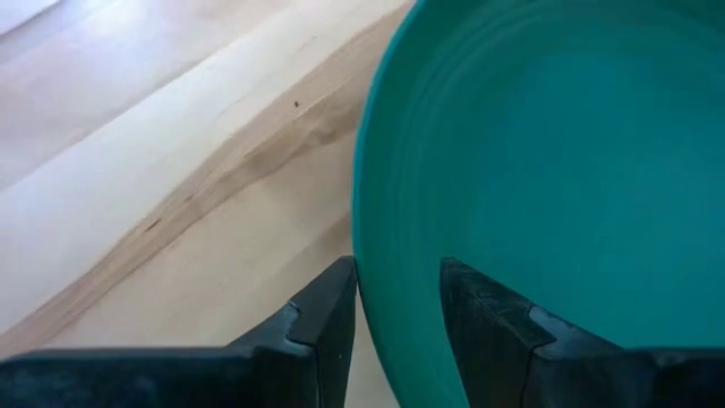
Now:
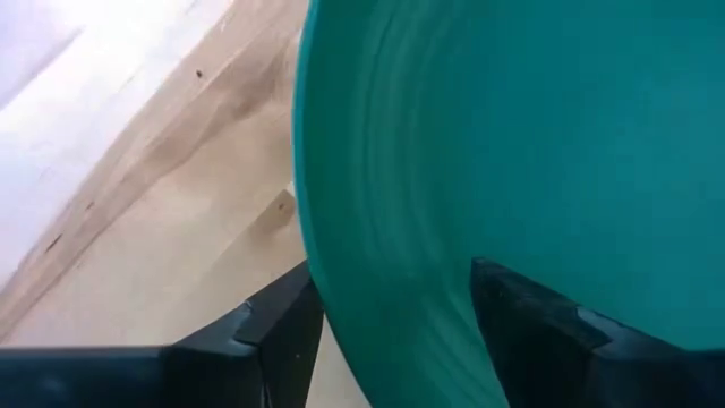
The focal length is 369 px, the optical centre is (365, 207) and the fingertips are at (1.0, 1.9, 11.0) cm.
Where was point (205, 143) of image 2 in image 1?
[294, 159]
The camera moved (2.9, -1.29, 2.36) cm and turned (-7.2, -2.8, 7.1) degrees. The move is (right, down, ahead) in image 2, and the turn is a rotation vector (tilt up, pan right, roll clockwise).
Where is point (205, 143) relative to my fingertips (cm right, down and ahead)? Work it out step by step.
Same point in image 1: (294, 159)
Lens distortion: small
Without the rotation = (294, 159) rotated by (7.2, 2.8, -7.1) degrees = (303, 120)
Shift in x = 303 − 205 = 98 px
Pixels from centre = 303 − 365 = -62 px
Depth = (focal length × move right − pixels from centre × move ahead) ÷ shift = (369 × 2.9 − (-62) × 2.36) ÷ 98 = (1070.1 − (-146.32)) ÷ 98 = 1216.42 ÷ 98 = 12.4 cm
Right of the camera = (x − centre x) × depth ÷ focal length = (205 − 365) × 12.4 ÷ 369 = -5.4 cm
Down from the camera = (y − centre y) × depth ÷ focal length = (143 − 207) × 12.4 ÷ 369 = -2.2 cm
From the fingertips = (right, down, depth) − fingertips = (-5.4, -2.2, 12.4) − (1.0, 1.9, 11.0) = (-6.4, -4.1, 1.4) cm
If I closed now, would that point be between the fingertips? no
